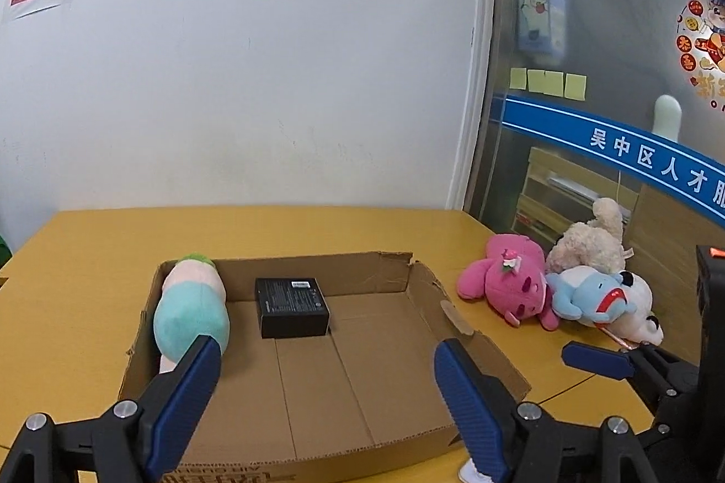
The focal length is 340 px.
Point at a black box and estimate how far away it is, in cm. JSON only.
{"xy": [292, 309], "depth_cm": 47.4}
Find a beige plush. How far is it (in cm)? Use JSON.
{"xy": [592, 245], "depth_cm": 53.5}
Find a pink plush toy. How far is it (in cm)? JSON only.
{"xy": [510, 277], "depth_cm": 54.2}
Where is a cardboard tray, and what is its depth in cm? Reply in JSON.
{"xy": [347, 404], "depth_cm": 38.3}
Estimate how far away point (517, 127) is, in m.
0.92
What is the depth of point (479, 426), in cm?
6.6
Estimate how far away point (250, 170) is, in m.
0.92
